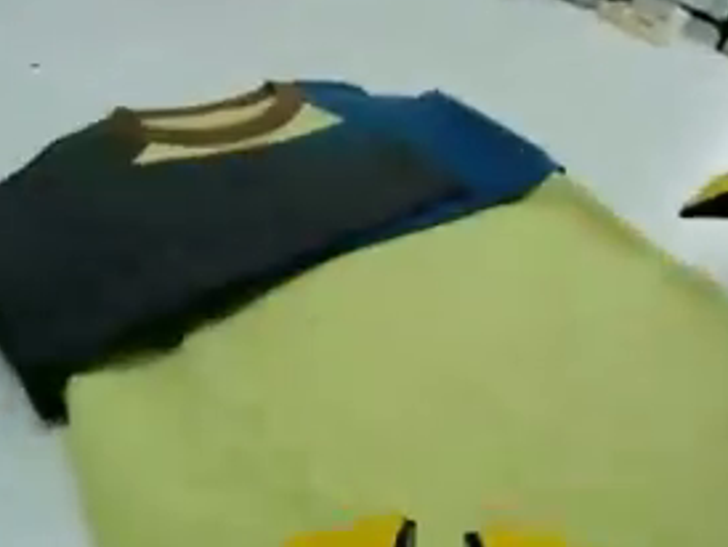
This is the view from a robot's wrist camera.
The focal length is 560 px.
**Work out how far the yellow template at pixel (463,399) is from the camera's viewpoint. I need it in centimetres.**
21.8 cm

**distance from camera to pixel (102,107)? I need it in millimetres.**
347 mm

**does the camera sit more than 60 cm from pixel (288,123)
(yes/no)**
No

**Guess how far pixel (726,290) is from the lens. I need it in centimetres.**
32.1 cm

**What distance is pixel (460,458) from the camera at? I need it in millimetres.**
197 mm

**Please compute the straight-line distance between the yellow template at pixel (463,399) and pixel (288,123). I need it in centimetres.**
22.9 cm

